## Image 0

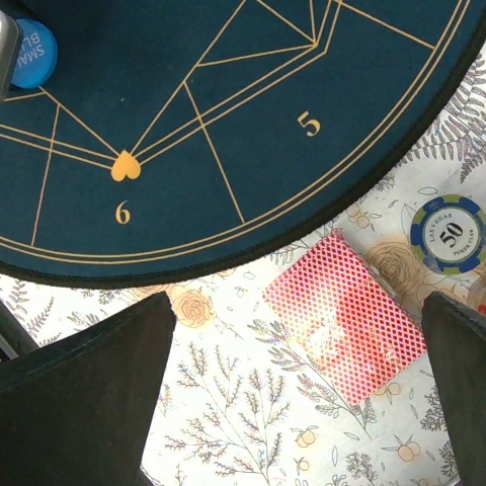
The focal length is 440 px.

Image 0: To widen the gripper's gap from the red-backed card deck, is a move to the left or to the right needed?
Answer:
left
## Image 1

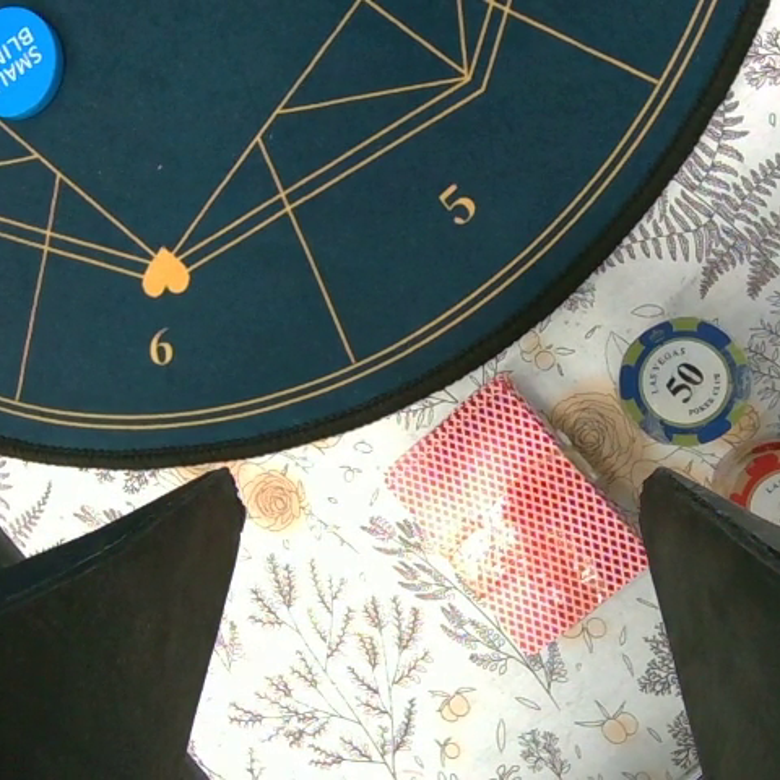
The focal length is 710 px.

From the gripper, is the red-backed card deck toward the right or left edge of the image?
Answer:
right
